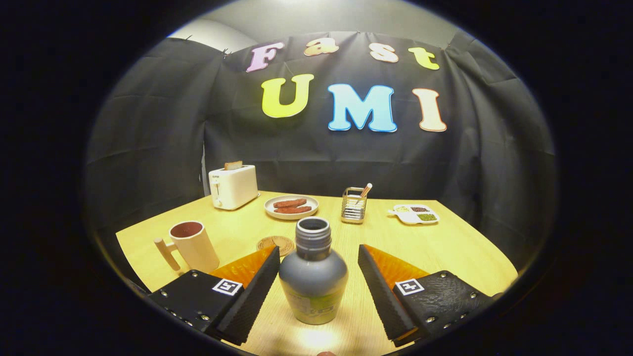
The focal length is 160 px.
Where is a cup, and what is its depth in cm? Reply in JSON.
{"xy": [188, 233], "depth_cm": 22.0}
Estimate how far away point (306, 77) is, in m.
0.648
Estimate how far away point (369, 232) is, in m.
0.374
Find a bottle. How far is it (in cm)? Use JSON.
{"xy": [313, 268], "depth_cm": 10.5}
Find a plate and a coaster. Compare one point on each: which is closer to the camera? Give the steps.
Plate: at (310, 201), depth ≈ 56.1 cm
Coaster: at (282, 241), depth ≈ 34.2 cm
Depths: 34.2 < 56.1
Closer: coaster
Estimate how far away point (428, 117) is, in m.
0.555
